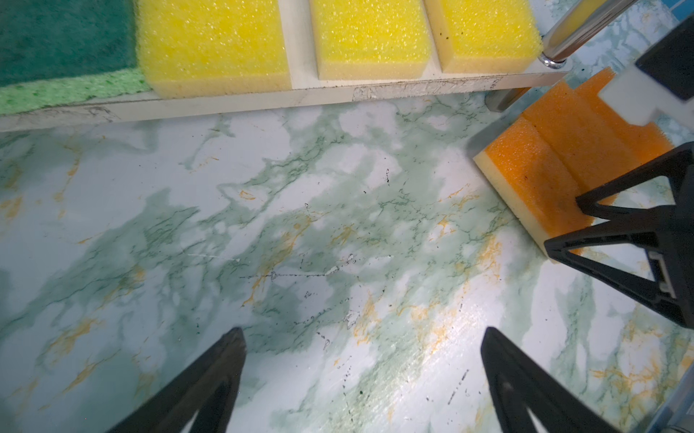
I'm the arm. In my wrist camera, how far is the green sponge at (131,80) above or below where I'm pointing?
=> 8 cm up
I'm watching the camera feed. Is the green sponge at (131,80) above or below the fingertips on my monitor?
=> above
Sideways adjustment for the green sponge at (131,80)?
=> 11 cm to the left
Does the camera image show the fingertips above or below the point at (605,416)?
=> above
